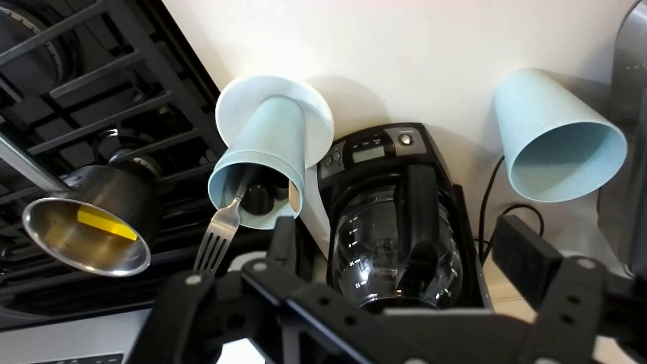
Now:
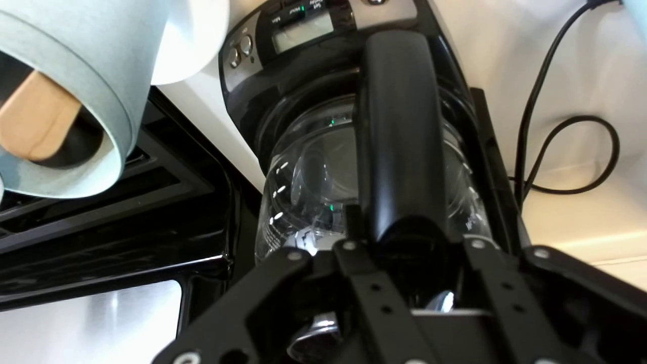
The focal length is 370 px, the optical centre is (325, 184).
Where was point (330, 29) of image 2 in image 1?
[383, 154]
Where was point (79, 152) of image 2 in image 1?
[266, 209]
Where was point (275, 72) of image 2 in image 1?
[351, 172]
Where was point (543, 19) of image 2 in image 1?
[491, 153]
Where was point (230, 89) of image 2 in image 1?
[323, 177]
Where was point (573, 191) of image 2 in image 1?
hidden
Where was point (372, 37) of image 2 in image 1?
[409, 166]
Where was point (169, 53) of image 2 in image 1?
hidden
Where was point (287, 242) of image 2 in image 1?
[356, 260]
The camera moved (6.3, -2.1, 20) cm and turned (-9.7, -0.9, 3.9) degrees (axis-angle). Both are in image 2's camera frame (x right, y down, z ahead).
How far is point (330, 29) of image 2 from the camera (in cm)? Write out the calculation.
Same point in image 1: (383, 154)
Lens distortion: small
Corrected for the turn = (383, 154) rotated by (9.7, 0.9, -3.9) degrees = (386, 85)
Disparity in x = 386 - 330 = 56 px
Pixels from centre = 386 - 325 = 61 px
Depth = (focal length * move right - pixels from centre * move ahead) / disparity = (370 * 6.3 - 61 * 20) / 56 = (2331 - 1220) / 56 = 1111 / 56 = 19.8 cm
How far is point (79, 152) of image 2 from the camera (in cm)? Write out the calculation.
Same point in image 1: (266, 209)
Lens distortion: small
Corrected for the turn = (266, 209) rotated by (9.7, 0.9, -3.9) degrees = (272, 150)
Disparity in x = 272 - 79 = 193 px
Pixels from centre = 272 - 325 = -53 px
Depth = (focal length * move right - pixels from centre * move ahead) / disparity = (370 * 6.3 - (-53) * 20) / 193 = (2331 - (-1060)) / 193 = 3391 / 193 = 17.6 cm
